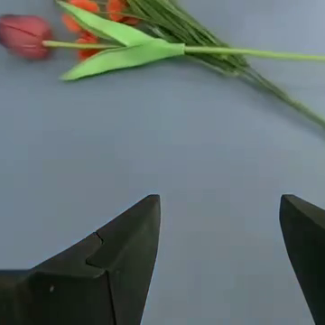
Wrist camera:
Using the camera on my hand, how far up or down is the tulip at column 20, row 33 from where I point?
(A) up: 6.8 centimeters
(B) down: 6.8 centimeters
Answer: (A)
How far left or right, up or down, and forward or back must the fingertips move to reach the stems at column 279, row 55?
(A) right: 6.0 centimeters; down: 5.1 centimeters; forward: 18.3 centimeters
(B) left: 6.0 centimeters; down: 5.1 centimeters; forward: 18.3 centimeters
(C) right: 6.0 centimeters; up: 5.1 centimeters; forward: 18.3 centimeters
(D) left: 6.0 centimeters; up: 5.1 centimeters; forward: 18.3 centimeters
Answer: (C)
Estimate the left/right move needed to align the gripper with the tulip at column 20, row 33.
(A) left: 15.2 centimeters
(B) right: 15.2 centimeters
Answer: (A)
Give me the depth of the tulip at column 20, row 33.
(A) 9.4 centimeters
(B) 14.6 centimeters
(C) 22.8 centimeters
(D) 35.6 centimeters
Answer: (C)
